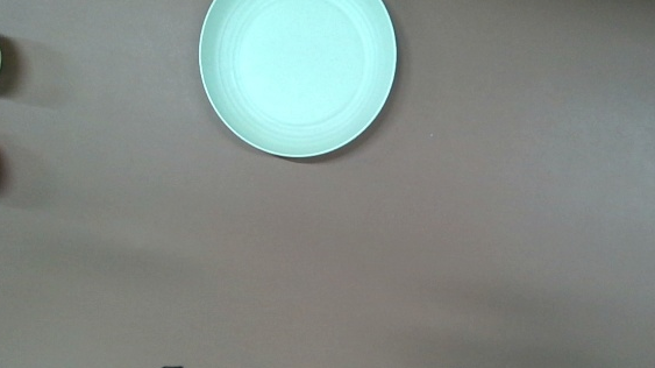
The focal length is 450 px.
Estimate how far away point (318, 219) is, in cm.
56.0
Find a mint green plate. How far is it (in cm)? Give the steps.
Pixel: (299, 44)
Opposite edges: (199, 54), (396, 54)
Apparent size = 396 - 199 = 197 px
True size ≈ 22.9 cm
Depth = focal length * true size / apparent size = 450 * 22.9 / 197 = 52.3 cm
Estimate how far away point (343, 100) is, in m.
0.537
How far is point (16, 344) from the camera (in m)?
0.604
